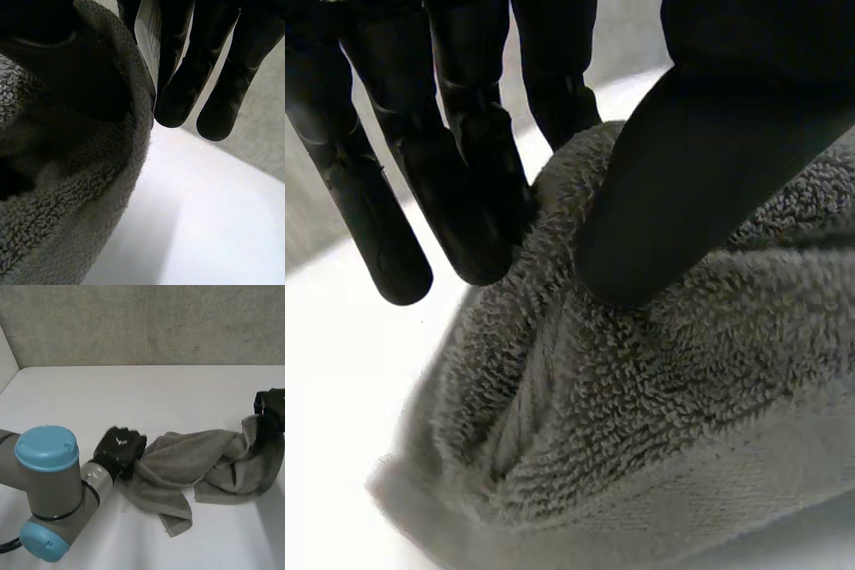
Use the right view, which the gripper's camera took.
1. What's the distance to the spot at pixel (343, 317) from the camera position, in centimetres?
~43.5 centimetres
2. Verify: the spot at pixel (296, 297) has smaller depth from the camera than the spot at pixel (305, 364).
No
3. the depth at the spot at pixel (304, 193), in centimetres?
~59.4 centimetres
4. In this picture, how far from the camera is the spot at pixel (291, 180), in centimetres?
~58.2 centimetres
5. Would the spot at pixel (309, 284) be more than 130 centimetres from the camera in this shot?
No
6. Estimate how far from the lens the spot at pixel (297, 204) is. [centimetres]
~59.0 centimetres
7. Measure how far the spot at pixel (291, 180) and the spot at pixel (296, 297) are from each other. [centimetres]
~17.5 centimetres
